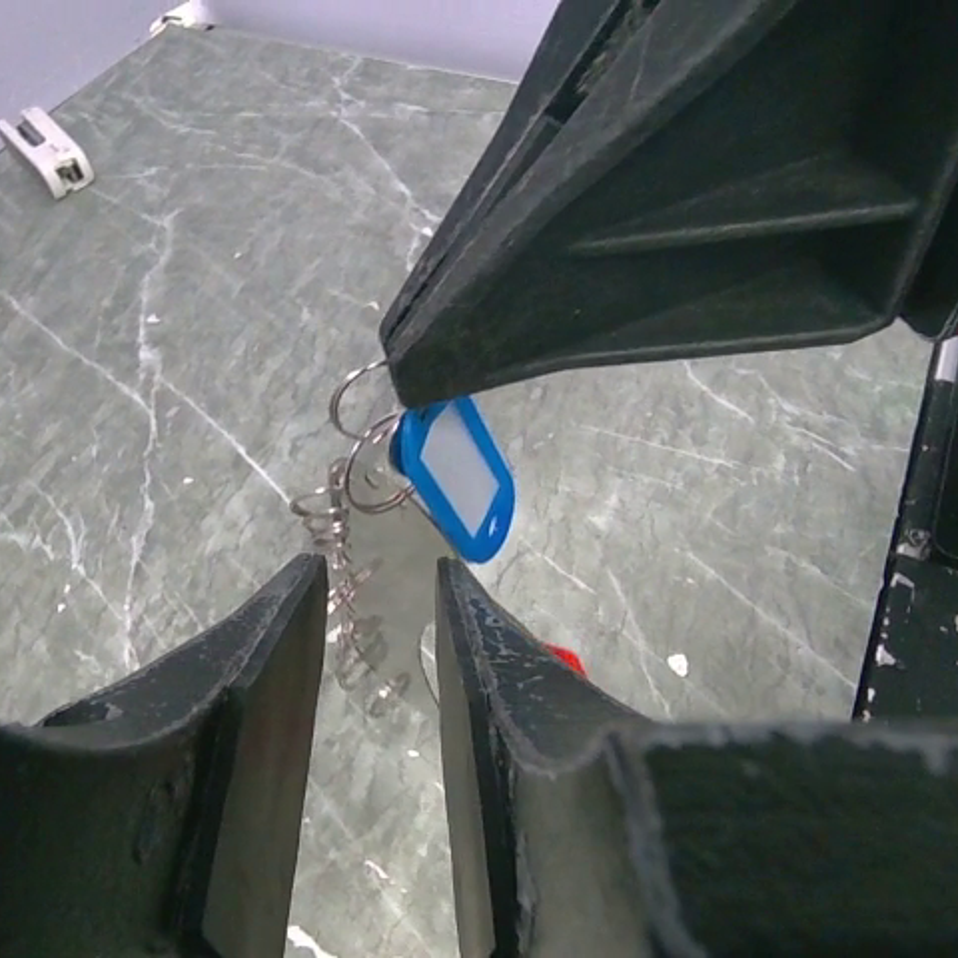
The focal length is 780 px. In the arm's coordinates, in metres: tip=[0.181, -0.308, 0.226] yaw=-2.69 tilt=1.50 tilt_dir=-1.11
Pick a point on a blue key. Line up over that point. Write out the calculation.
Blue key: at (454, 476)
Where the gripper would land: (468, 835)
Offset right in the picture ~ 0.007 m
Offset up in the picture ~ 0.019 m
Picture right, in the arm's axes = (cos(yaw), sin(yaw)) = (cos(-2.69), sin(-2.69)) = (-0.900, -0.436)
Picture up, in the arm's axes = (-sin(yaw), cos(yaw)) = (0.436, -0.900)
Move = offset right * picture right + offset up * picture up = 0.007 * (-0.900, -0.436) + 0.019 * (0.436, -0.900) = (0.002, -0.020) m
New position = tip + move = (0.181, -0.308) + (0.002, -0.020) = (0.183, -0.328) m
Length of the move = sqrt(0.002**2 + (-0.020)**2) = 0.02010 m
Already lined up (within 0.02 m)? 0.02010 >= 0.02, so no
